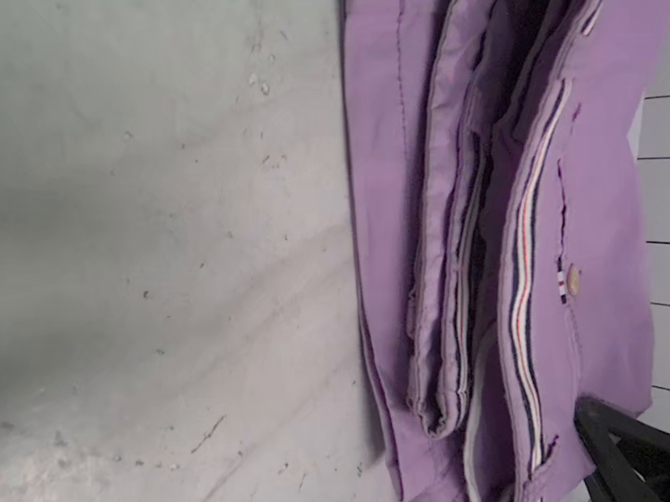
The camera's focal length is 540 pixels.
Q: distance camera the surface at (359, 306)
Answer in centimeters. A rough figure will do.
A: 20 centimeters.
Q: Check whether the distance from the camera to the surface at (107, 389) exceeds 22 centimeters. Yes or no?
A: No.
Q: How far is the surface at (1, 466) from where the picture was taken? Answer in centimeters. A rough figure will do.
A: 9 centimeters.
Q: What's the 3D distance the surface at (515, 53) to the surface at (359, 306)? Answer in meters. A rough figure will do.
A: 0.10 meters.
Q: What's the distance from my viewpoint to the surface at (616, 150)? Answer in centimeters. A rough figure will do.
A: 31 centimeters.
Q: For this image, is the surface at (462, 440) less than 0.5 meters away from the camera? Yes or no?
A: Yes.
